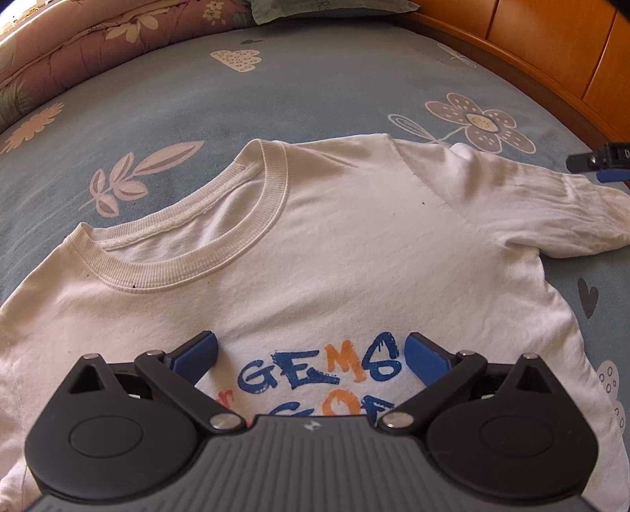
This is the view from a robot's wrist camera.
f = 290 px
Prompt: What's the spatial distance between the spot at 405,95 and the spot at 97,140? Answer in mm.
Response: 378mm

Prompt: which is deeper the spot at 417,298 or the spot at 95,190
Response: The spot at 95,190

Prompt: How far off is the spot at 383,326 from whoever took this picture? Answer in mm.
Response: 154mm

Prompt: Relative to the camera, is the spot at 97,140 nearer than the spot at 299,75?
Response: Yep

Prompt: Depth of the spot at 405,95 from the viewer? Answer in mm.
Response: 317mm

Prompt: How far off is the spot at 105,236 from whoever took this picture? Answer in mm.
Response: 178mm

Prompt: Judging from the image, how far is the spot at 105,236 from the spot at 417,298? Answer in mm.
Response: 219mm

